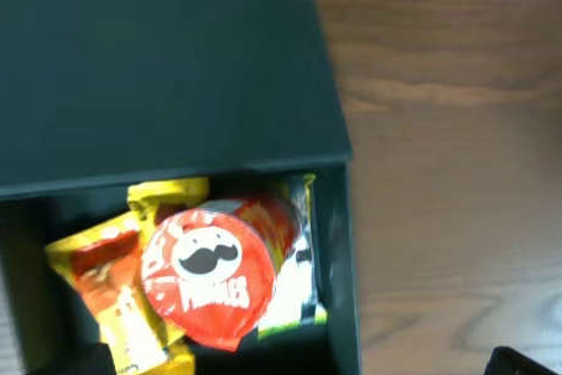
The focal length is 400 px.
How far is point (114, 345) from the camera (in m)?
0.265
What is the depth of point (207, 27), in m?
0.244
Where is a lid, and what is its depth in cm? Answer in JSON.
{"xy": [140, 90], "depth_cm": 22.5}
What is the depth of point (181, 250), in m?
0.203
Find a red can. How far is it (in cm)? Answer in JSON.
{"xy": [220, 245], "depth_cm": 19.9}
